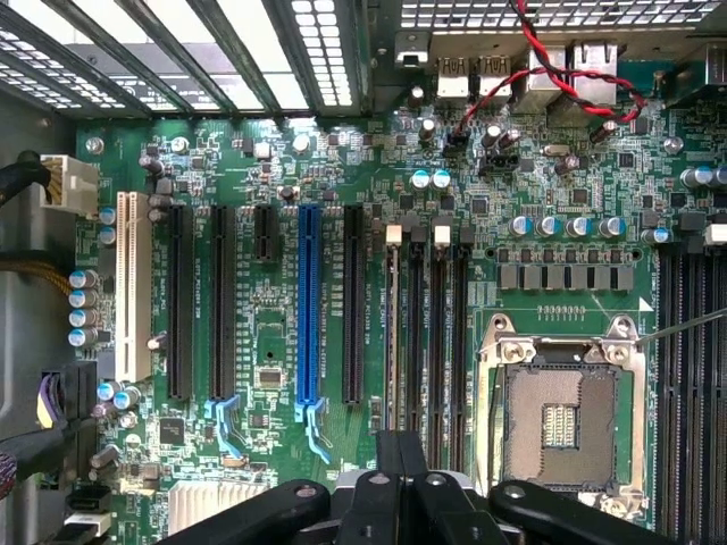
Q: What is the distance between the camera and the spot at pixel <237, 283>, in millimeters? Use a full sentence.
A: The camera is separated from the spot at pixel <237, 283> by 212 millimeters.
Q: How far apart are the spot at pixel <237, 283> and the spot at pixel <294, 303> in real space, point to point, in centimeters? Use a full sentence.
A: Between the spot at pixel <237, 283> and the spot at pixel <294, 303>, the distance is 2.9 centimeters.
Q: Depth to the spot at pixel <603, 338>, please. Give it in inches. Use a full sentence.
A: Seen from the camera, the spot at pixel <603, 338> lies at a depth of 8.0 inches.
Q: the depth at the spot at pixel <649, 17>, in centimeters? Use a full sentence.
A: The distance between the lens and the spot at pixel <649, 17> is 16.2 centimeters.
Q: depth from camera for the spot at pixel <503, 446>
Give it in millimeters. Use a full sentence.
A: From the lens, the spot at pixel <503, 446> is about 205 millimeters away.
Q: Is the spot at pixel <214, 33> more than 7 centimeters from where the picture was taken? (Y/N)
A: Y
